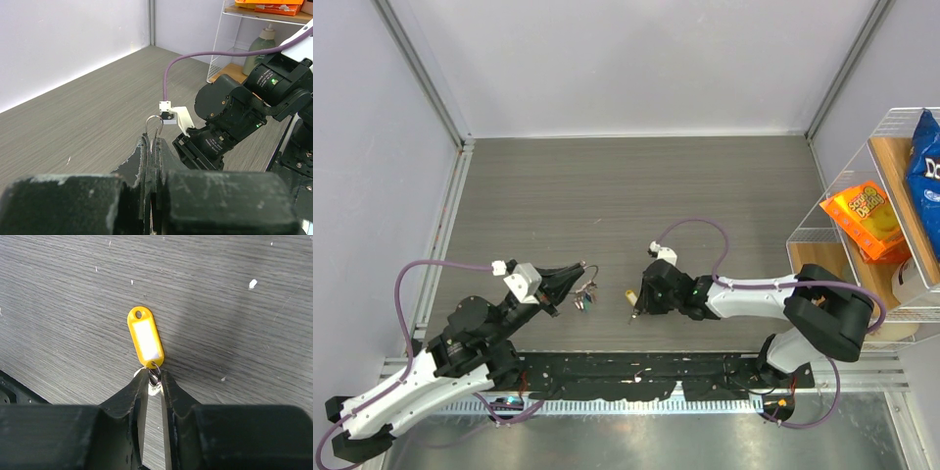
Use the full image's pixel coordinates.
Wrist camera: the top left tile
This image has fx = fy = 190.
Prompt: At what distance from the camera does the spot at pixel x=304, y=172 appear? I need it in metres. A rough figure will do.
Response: 0.42 meters.

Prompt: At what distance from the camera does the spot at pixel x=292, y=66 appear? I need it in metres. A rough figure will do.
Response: 0.26 meters.

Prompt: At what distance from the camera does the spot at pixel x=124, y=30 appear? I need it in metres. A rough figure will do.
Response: 0.86 meters.

